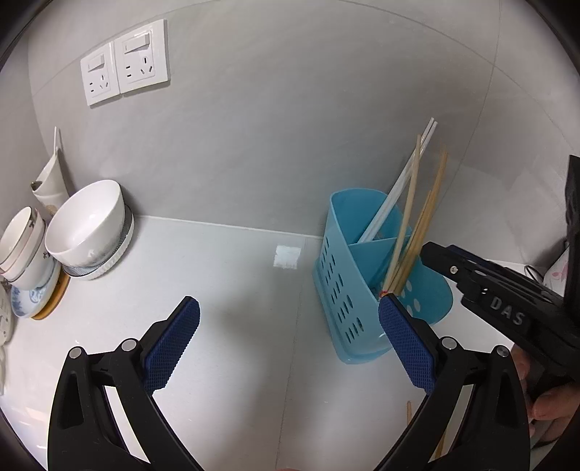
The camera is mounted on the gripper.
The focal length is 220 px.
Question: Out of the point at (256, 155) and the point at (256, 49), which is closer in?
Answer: point at (256, 49)

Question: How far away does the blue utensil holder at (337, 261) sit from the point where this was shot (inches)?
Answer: 8.5

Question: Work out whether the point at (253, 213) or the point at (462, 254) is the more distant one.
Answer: point at (253, 213)

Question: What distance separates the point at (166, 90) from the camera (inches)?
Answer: 7.9

